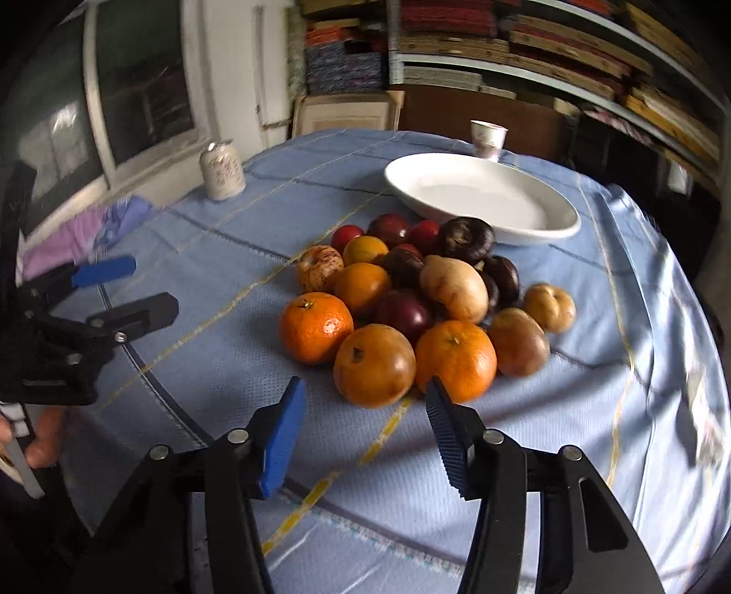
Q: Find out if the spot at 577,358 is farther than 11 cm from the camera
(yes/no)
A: yes
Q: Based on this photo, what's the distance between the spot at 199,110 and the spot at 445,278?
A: 155.4 cm
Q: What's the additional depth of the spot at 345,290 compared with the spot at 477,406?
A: 3.6 cm
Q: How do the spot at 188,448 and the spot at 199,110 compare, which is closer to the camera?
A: the spot at 188,448
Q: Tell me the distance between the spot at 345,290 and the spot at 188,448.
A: 13.8 cm
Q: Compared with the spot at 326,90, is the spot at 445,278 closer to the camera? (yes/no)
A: yes
